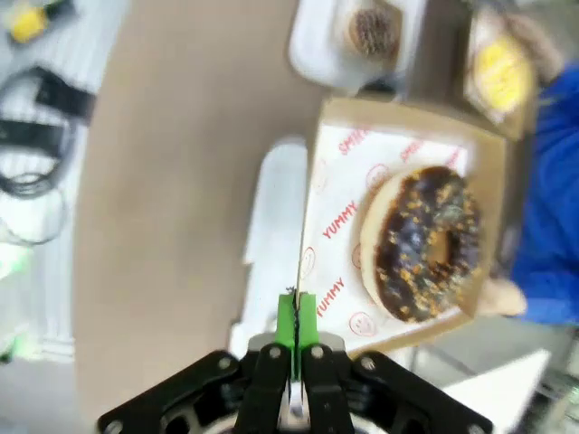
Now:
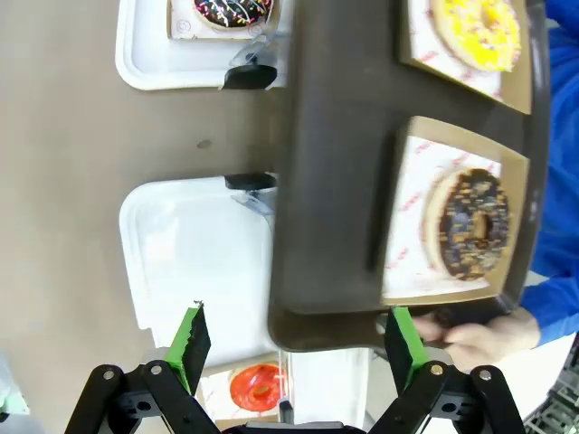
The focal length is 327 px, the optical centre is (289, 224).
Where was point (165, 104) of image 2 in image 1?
[308, 92]
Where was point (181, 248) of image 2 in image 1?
[294, 202]
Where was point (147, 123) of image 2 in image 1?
[293, 101]
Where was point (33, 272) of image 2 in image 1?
[152, 190]
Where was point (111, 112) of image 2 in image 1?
[268, 83]
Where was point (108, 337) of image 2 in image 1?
[202, 269]
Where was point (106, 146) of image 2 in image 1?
[258, 106]
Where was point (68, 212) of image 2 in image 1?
[209, 146]
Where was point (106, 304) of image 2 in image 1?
[214, 236]
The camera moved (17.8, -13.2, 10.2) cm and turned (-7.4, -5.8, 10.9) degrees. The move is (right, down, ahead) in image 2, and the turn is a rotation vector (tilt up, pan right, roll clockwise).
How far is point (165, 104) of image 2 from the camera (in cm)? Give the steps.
In image 1: (308, 92)
Lens distortion: too large to triangulate
Depth by eye ≈ 34.9 cm
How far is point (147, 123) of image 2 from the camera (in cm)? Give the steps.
In image 1: (293, 101)
Lens distortion: too large to triangulate
Depth by eye ≈ 34.7 cm
